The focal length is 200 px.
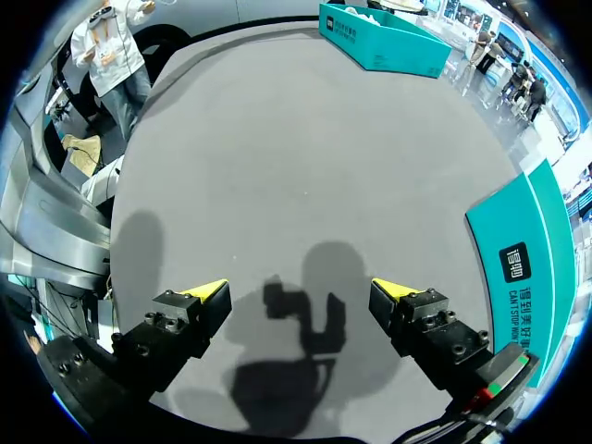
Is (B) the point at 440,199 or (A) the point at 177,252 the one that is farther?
(B) the point at 440,199

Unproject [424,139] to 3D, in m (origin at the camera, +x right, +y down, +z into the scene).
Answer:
(0.234, -0.140, 0.298)

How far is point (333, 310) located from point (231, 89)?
1.499 feet

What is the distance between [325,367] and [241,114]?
0.413 meters

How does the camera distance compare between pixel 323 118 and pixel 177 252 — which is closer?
pixel 177 252

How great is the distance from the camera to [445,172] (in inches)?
10.67

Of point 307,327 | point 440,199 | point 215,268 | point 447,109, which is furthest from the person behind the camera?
point 447,109

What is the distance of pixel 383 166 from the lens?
272mm

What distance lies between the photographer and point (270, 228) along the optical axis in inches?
9.41

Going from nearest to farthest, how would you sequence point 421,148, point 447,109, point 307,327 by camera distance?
point 307,327 < point 421,148 < point 447,109

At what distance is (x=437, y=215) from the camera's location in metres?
0.242

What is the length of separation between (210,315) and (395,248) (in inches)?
8.74

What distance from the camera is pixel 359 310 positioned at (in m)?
0.201

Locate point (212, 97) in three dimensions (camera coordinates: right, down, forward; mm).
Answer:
(-194, -255, 346)

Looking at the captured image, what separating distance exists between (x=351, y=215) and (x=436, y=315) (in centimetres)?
18.8

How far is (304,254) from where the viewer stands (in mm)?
227

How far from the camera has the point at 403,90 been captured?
1.179ft

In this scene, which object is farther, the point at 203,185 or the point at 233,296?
the point at 203,185

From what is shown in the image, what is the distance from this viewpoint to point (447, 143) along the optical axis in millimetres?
297

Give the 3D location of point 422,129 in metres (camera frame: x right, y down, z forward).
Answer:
(0.241, -0.164, 0.307)

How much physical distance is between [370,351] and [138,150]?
54.3 centimetres

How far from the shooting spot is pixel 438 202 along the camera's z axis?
250 mm

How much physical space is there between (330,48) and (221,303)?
67.2cm
